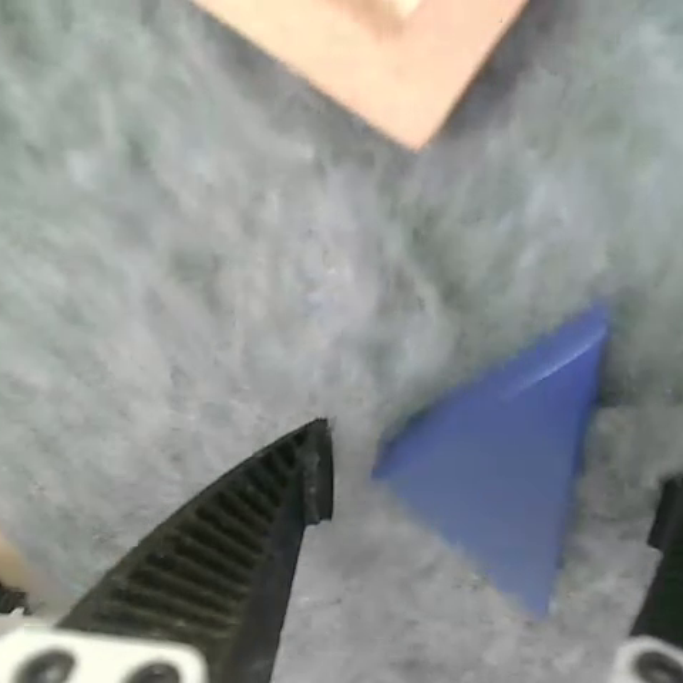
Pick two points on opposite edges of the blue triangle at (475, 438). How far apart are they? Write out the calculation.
Physical size ≈ 3.2 cm
Edges: (408, 422), (581, 464)
Size in pixels = sqrt((581 - 408)^2 + (464 - 422)^2) = 178 px
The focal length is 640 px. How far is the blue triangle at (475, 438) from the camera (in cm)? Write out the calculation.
Depth = focal length * physical size / size in pixels = 640 * 3.2 / 178 = 11.5 cm
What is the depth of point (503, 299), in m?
0.11
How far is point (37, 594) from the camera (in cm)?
17.7
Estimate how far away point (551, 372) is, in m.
0.10
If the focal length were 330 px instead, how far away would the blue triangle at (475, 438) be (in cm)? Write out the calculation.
Depth = focal length * physical size / size in pixels = 330 * 3.2 / 178 = 5.9 cm
